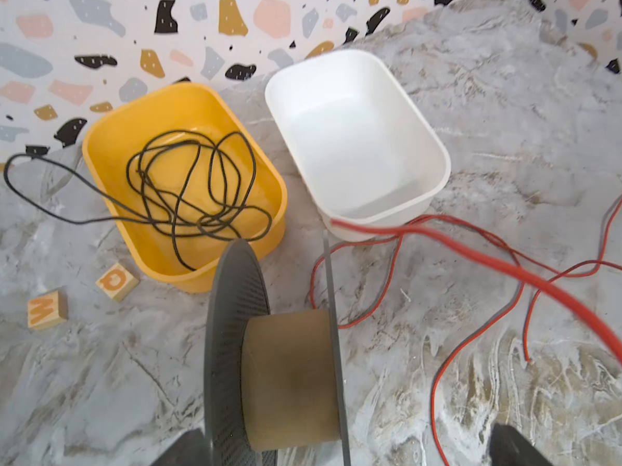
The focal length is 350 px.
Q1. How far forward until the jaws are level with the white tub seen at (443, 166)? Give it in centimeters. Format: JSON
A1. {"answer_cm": 33.4}

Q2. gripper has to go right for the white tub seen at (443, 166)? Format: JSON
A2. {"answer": true}

